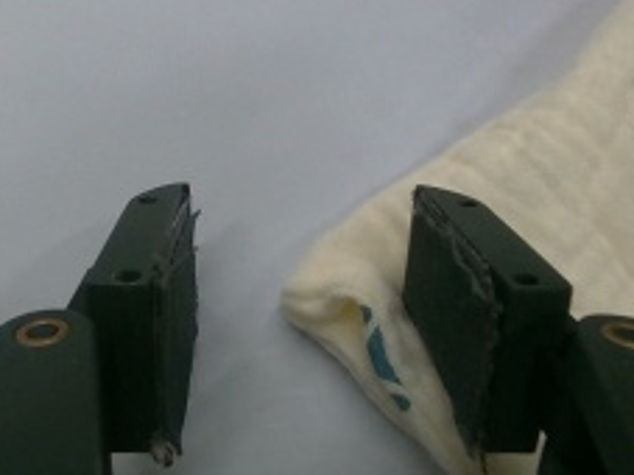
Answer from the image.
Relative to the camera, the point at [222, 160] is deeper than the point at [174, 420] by 4.4 centimetres.
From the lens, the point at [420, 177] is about 12.6 centimetres away.
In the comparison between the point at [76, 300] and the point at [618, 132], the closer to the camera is the point at [76, 300].
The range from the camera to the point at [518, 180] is 10.9 centimetres.
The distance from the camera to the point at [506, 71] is 14.4 centimetres.
